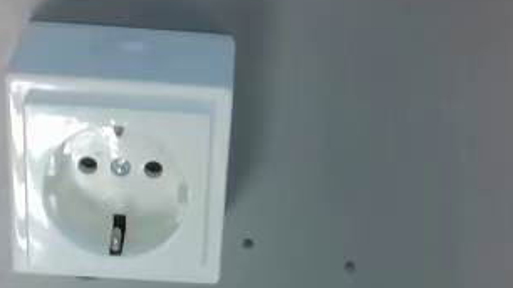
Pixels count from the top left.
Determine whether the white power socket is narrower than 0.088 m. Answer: Yep.
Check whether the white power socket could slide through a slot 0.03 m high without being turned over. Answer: Nope.
